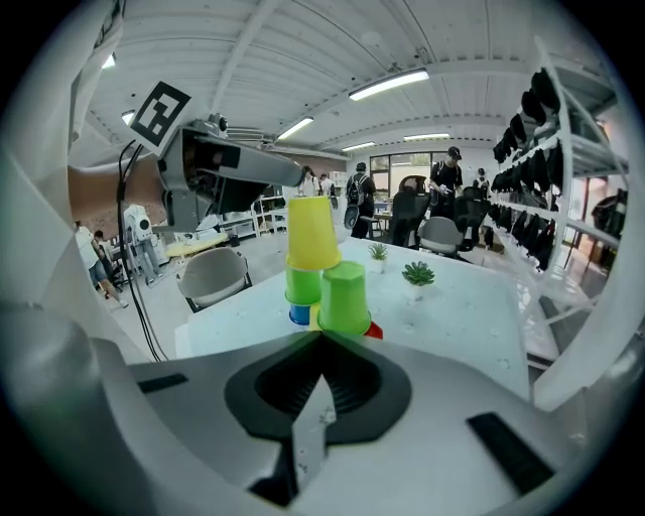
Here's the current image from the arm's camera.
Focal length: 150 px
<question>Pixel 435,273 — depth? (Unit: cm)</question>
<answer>41.0 cm</answer>
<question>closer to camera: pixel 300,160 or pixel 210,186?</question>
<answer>pixel 210,186</answer>
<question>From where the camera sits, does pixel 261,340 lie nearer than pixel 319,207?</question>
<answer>no</answer>
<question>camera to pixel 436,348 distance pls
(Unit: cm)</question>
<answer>20.1 cm</answer>
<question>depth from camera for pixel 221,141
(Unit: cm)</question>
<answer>9.7 cm</answer>
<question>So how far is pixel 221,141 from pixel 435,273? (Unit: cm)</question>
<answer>56.3 cm</answer>
